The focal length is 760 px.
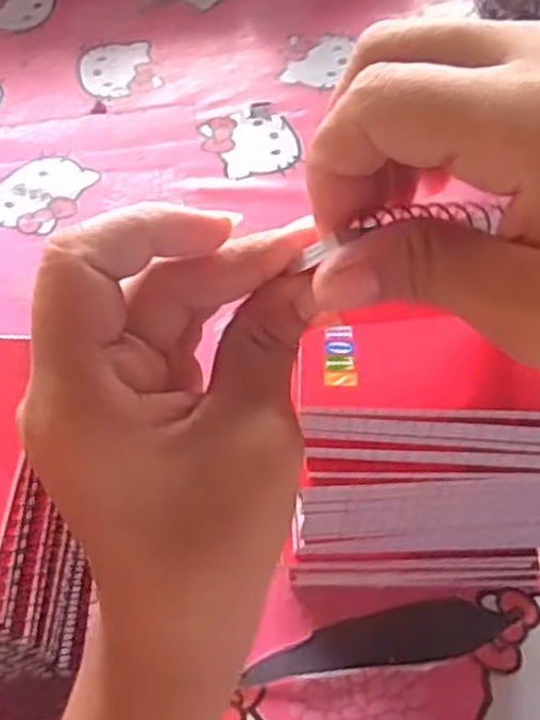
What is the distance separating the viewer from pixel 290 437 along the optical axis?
194 mm

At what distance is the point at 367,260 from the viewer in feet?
0.59

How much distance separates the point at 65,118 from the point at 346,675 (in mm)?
480

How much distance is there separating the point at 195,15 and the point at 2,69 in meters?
0.19

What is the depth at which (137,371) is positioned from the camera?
18.1 centimetres

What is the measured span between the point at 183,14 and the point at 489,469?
56.8cm

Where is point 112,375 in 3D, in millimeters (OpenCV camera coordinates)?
(-36, 3, 176)

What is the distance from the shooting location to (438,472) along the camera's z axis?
0.32m

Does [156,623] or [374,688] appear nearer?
[156,623]

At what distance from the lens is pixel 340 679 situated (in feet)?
1.28

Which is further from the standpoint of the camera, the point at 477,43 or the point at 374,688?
the point at 374,688

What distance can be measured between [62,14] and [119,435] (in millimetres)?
650

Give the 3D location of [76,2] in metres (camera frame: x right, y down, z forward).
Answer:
(-0.186, -0.344, 0.712)

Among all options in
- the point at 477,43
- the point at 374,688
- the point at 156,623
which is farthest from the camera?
the point at 374,688

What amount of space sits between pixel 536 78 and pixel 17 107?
581 millimetres

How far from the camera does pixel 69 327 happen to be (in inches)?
6.82

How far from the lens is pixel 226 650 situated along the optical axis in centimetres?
19.7

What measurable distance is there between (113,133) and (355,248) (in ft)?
1.61

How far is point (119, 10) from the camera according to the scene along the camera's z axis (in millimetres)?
706

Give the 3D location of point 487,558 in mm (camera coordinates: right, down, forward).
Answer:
(113, 102, 405)

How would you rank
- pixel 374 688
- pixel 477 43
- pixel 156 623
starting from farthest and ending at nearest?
pixel 374 688, pixel 156 623, pixel 477 43

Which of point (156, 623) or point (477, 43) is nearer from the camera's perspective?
point (477, 43)

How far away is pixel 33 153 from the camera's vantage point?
0.60 metres
